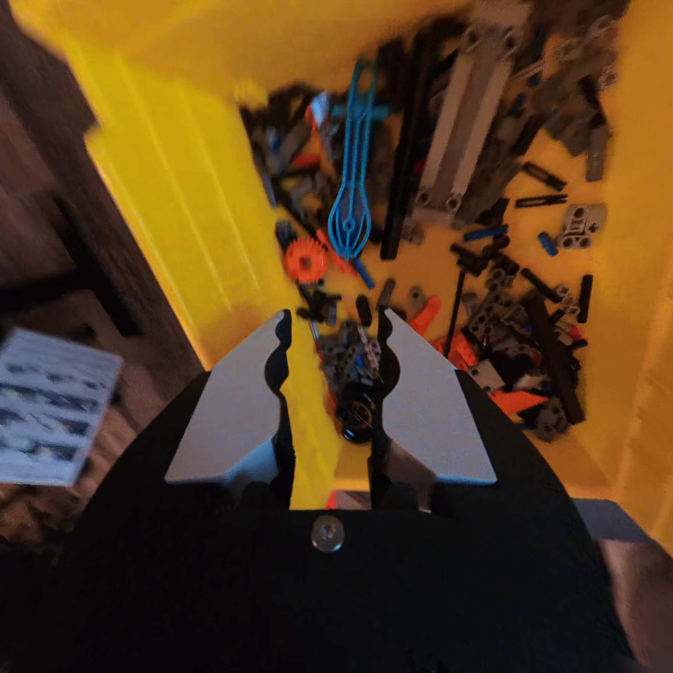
The photo places the surface at column 70, row 199 at a depth of 100 cm.
In this image, the depth of the surface at column 351, row 232 is roughly 18 cm.
The estimated depth of the surface at column 626, row 317 from the camera is 15 cm.
